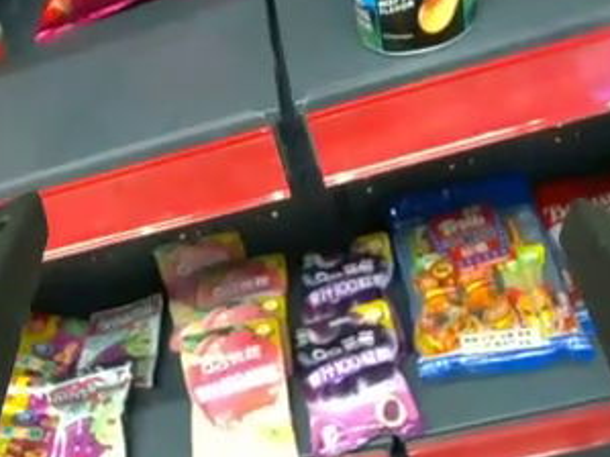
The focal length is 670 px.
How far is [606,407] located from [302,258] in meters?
0.360

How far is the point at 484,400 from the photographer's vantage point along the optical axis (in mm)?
648

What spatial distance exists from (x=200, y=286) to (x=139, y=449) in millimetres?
205

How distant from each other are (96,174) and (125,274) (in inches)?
20.33

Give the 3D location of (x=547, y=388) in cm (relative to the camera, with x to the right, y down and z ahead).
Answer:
(23.0, 15.3, 64.4)

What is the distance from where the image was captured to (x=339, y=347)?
707mm

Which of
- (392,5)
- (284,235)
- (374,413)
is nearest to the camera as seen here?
(392,5)

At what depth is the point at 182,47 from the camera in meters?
0.432

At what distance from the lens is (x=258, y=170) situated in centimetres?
36.4

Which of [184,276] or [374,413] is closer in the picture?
[374,413]

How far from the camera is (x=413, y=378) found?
0.676 meters

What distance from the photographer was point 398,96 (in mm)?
347

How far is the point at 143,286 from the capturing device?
0.874 meters

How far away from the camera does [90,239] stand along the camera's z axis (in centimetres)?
38.2

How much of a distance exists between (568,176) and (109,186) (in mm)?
612

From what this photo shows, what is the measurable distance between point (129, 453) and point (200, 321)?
0.166m

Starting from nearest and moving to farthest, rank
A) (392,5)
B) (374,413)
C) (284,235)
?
(392,5)
(374,413)
(284,235)

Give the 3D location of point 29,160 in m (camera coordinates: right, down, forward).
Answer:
(-0.165, -0.041, 0.388)

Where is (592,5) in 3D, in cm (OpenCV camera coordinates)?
(14.4, -11.2, 34.7)

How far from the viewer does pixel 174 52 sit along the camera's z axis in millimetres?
432

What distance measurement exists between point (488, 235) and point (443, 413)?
0.666 ft

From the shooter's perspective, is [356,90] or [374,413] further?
[374,413]

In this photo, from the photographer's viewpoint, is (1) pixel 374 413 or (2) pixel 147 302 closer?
(1) pixel 374 413
